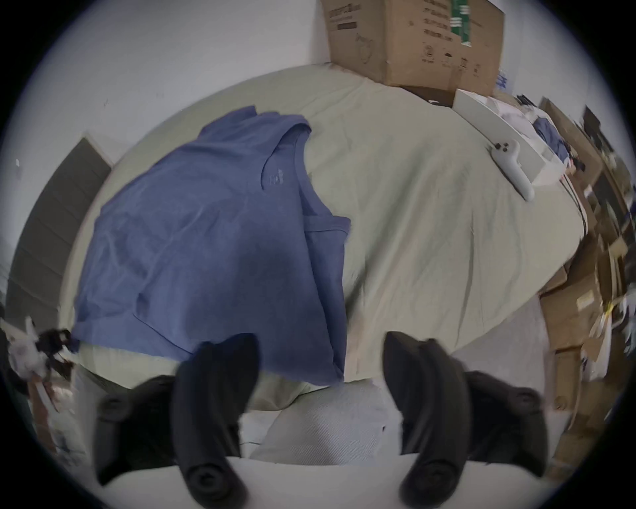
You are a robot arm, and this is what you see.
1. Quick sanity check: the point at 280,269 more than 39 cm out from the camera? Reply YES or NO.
NO.
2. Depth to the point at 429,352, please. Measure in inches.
Its depth is about 2.9 in.
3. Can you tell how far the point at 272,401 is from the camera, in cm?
Depth: 12.6 cm.
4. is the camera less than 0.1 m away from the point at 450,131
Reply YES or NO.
NO.
